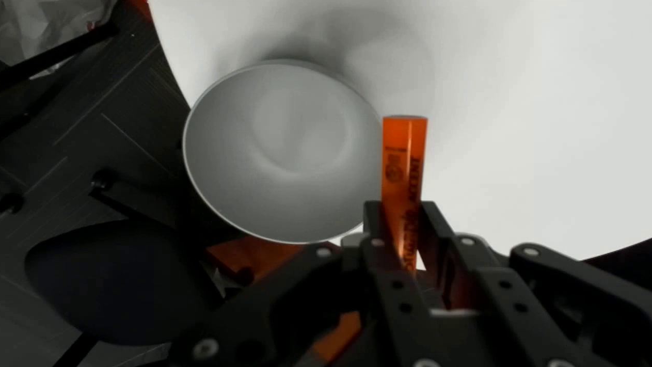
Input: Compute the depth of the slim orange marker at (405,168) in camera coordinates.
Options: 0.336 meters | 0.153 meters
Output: 0.153 meters
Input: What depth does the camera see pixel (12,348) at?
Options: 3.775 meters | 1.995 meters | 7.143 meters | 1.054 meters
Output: 1.995 meters
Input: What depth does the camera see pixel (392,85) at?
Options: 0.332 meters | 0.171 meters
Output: 0.332 meters
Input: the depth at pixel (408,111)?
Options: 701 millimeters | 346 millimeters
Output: 346 millimeters
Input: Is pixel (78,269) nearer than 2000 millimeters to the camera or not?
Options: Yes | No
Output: Yes
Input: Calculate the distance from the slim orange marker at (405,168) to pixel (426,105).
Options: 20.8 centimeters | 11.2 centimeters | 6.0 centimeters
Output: 20.8 centimeters
